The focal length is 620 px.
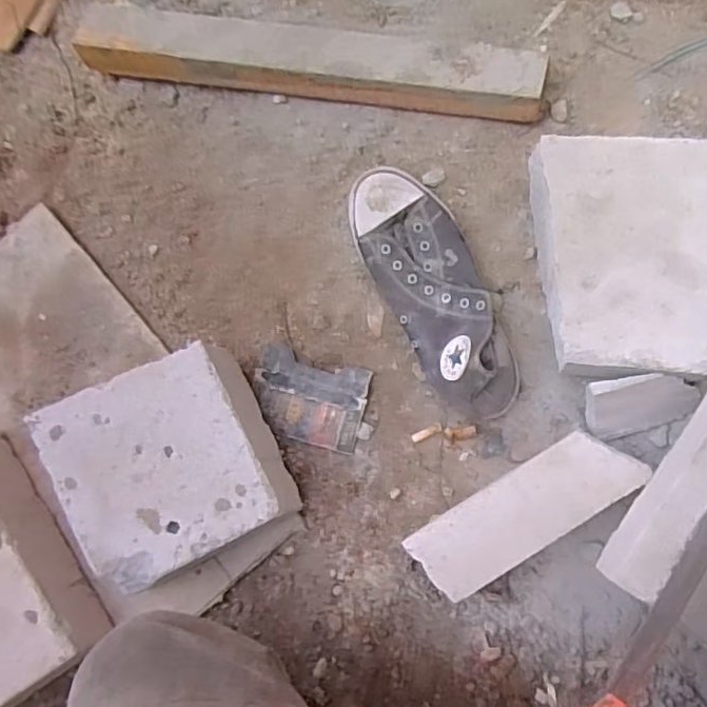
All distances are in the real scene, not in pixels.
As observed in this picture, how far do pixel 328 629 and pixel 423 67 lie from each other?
570 millimetres

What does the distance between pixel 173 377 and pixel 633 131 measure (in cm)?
51.5

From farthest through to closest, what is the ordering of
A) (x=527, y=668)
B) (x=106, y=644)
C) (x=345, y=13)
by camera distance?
(x=345, y=13), (x=527, y=668), (x=106, y=644)

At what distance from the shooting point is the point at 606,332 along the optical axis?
51.9 centimetres

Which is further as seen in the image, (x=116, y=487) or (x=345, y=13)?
(x=345, y=13)

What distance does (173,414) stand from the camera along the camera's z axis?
0.601m

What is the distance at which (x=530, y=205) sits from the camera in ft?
2.071

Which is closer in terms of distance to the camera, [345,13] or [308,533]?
[308,533]

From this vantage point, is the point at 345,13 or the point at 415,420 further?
the point at 345,13

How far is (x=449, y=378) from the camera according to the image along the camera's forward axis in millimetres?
584

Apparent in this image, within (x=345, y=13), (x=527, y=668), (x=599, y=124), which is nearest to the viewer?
(x=527, y=668)

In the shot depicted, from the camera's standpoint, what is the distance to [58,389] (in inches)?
28.34

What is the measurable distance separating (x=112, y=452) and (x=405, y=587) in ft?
1.031

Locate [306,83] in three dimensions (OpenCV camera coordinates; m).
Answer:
(-0.046, -0.274, 0.675)

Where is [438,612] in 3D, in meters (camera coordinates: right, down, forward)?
(0.085, 0.259, 0.591)

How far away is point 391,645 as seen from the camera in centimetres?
59.6

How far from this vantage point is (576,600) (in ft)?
1.844

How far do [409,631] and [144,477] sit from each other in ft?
0.977

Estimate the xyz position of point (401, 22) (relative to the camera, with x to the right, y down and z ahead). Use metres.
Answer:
(0.054, -0.347, 0.693)

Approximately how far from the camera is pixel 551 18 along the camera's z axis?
25.96 inches

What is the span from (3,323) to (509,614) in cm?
63.8

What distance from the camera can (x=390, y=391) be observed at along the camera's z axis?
25.48 inches

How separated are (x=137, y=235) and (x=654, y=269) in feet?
1.799
